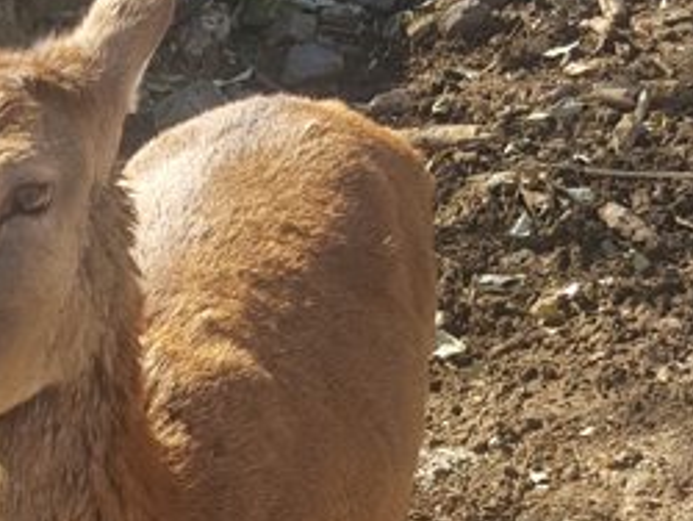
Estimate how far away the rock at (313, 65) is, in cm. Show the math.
Edges: (282, 66), (345, 66)
Physical size: about 25.2 cm
Size in the image = 345 - 282 = 63 px
Focal length: about 1760 px
Distance = focal length * physical size / size in the image = 1760 * 25.2 / 63 = 704.0 cm
